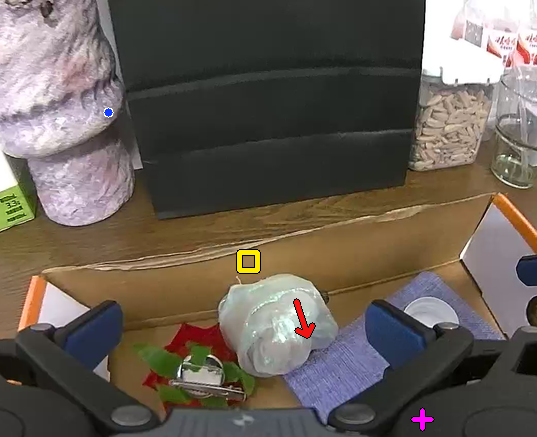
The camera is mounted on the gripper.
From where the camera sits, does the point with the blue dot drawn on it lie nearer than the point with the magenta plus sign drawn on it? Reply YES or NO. NO
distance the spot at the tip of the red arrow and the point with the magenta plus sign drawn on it approx. 152 millimetres
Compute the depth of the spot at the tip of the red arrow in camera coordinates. approx. 206 millimetres
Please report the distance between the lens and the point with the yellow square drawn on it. approx. 242 millimetres
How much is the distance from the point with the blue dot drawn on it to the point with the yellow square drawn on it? approx. 186 millimetres
